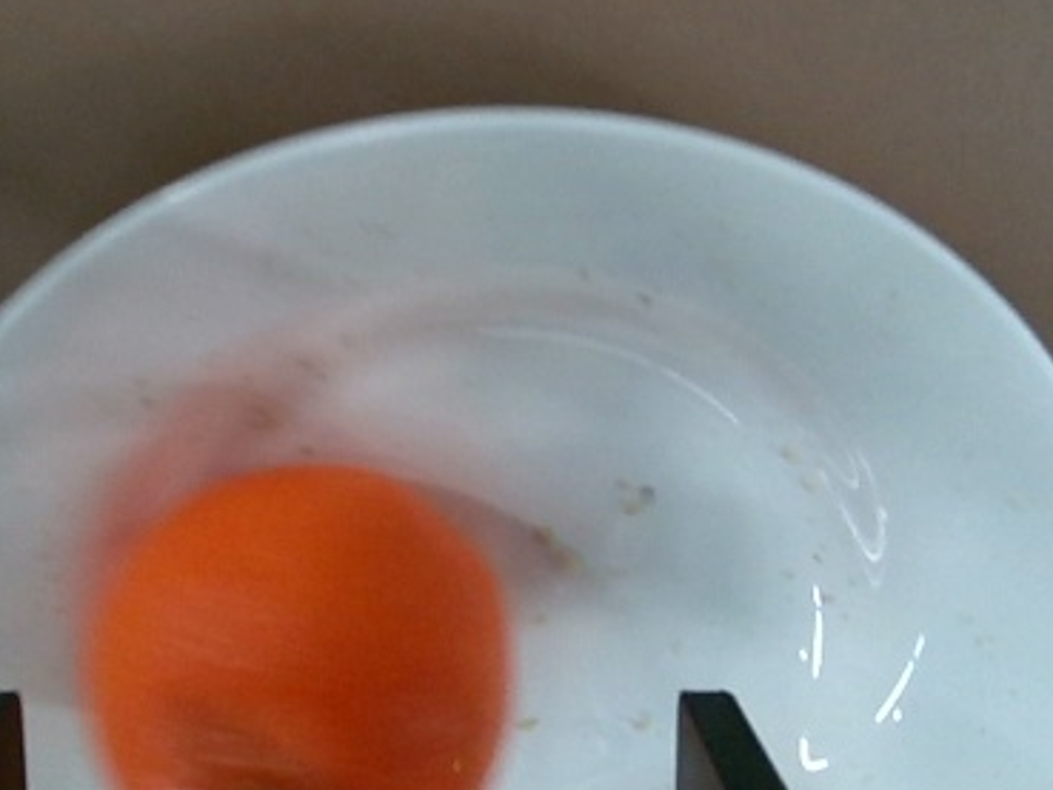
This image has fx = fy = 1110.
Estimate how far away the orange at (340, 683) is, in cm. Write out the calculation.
Real span ≈ 7.6 cm
Edge pixels: (84, 683), (506, 683)
Apparent span = 506 - 84 = 422 px
Distance = focal length * real span / apparent span = 1110 * 7.6 / 422 = 20.0 cm
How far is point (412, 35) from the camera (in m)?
0.190
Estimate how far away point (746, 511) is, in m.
0.213
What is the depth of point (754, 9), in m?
0.187
